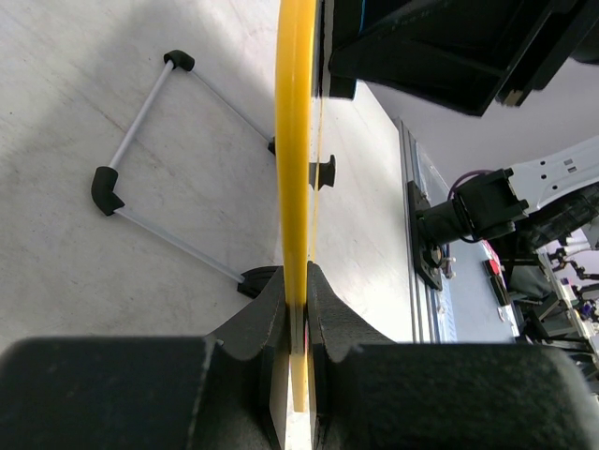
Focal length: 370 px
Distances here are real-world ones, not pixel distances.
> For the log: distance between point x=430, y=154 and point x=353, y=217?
511 mm
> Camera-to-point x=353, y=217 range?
418 mm
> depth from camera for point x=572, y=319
2305 mm
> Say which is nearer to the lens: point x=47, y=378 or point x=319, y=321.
point x=47, y=378
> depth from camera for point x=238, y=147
295 mm
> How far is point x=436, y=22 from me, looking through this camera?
161 mm
